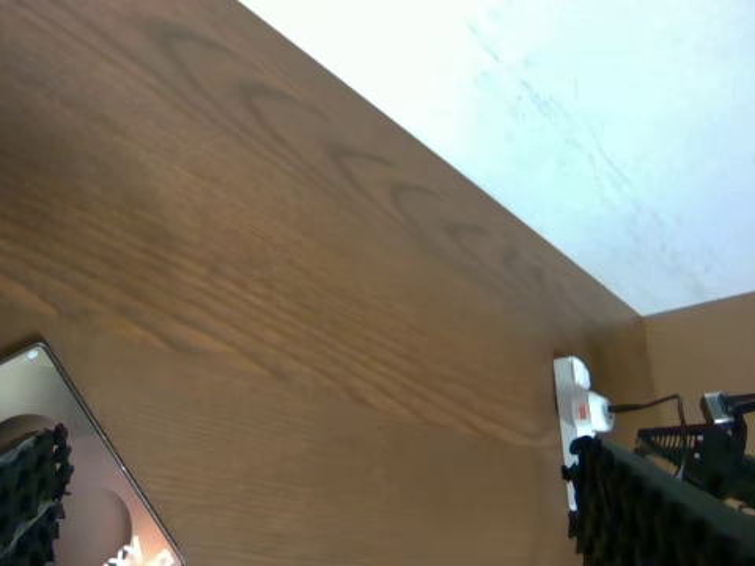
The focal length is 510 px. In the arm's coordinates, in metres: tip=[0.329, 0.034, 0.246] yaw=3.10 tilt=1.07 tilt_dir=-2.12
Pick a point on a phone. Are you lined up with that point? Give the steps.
Phone: pixel (10, 401)
Where the gripper would land if lowered vertically: (4, 489)
Gap right in the image ≈ -0.010 m
Gap up in the image ≈ 0.044 m
Image right, in the arm's axes = (cos(yaw), sin(yaw)) = (cos(3.10), sin(3.10)) = (-0.999, 0.042)
Image up, in the arm's axes = (-sin(yaw), cos(yaw)) = (-0.042, -0.999)
Move = gap right * image right + gap up * image up = -0.010 * (-0.999, 0.042) + 0.044 * (-0.042, -0.999) = (0.008, -0.044) m
Goal = tip + move = (0.329, 0.034) + (0.008, -0.044) = (0.337, -0.010) m
Distance to move = sqrt(0.008^2 + (-0.044)^2) = 0.045 m
Lined up (within 0.02 m)? 0.045 >= 0.02, so no
